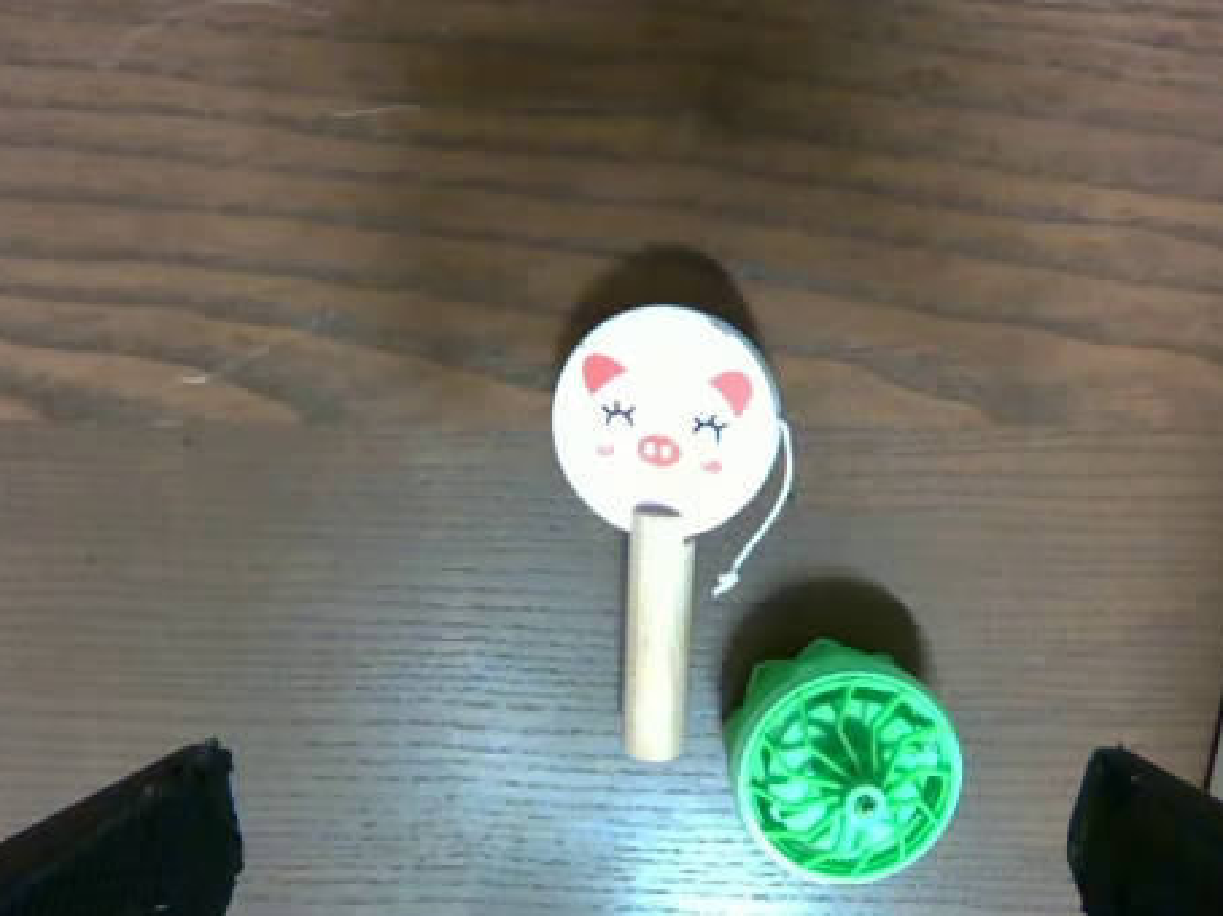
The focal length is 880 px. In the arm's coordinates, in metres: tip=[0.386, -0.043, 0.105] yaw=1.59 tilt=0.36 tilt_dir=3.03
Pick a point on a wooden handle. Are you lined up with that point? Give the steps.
Wooden handle: pixel (664, 550)
Spot straight below the gripper: (615, 578)
Error right in the picture ~ 0.010 m
Error up in the picture ~ 0.010 m
Picture right, in the arm's axes = (cos(yaw), sin(yaw)) = (cos(1.59), sin(1.59)) = (-0.019, 1.000)
Picture up, in the arm's axes = (-sin(yaw), cos(yaw)) = (-1.000, -0.019)
Move = error right * picture right + error up * picture up = 0.010 * (-0.019, 1.000) + 0.010 * (-1.000, -0.019) = (-0.010, 0.010) m
Goal = tip + move = (0.386, -0.043) + (-0.010, 0.010) = (0.376, -0.033) m
Length of the move = sqrt((-0.010)**2 + 0.010**2) = 0.014 m
Lined up (within 0.02 m)? 0.014 < 0.02, so yes
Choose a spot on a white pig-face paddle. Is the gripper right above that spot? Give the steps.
White pig-face paddle: pixel (669, 429)
Spot straight below the gripper: (615, 578)
Error right in the picture ~ 0.012 m
Error up in the picture ~ 0.036 m
Picture right, in the arm's axes = (cos(yaw), sin(yaw)) = (cos(1.59), sin(1.59)) = (-0.019, 1.000)
Picture up, in the arm's axes = (-sin(yaw), cos(yaw)) = (-1.000, -0.019)
Move = error right * picture right + error up * picture up = 0.012 * (-0.019, 1.000) + 0.036 * (-1.000, -0.019) = (-0.036, 0.011) m
Goal = tip + move = (0.386, -0.043) + (-0.036, 0.011) = (0.350, -0.032) m
Length of the move = sqrt((-0.036)**2 + 0.011**2) = 0.038 m
Lined up (within 0.02 m)? 0.038 >= 0.02, so no
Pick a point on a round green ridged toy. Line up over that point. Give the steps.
Round green ridged toy: pixel (841, 742)
Spot straight below the gripper: (615, 578)
Error right in the picture ~ 0.049 m
Error up in the picture ~ -0.031 m
Picture right, in the arm's axes = (cos(yaw), sin(yaw)) = (cos(1.59), sin(1.59)) = (-0.019, 1.000)
Picture up, in the arm's axes = (-sin(yaw), cos(yaw)) = (-1.000, -0.019)
Move = error right * picture right + error up * picture up = 0.049 * (-0.019, 1.000) + (-0.031) * (-1.000, -0.019) = (0.030, 0.050) m
Goal = tip + move = (0.386, -0.043) + (0.030, 0.050) = (0.416, 0.007) m
Length of the move = sqrt(0.030**2 + 0.050**2) = 0.058 m
Lined up already (within 0.02 m)? 0.058 >= 0.02, so no
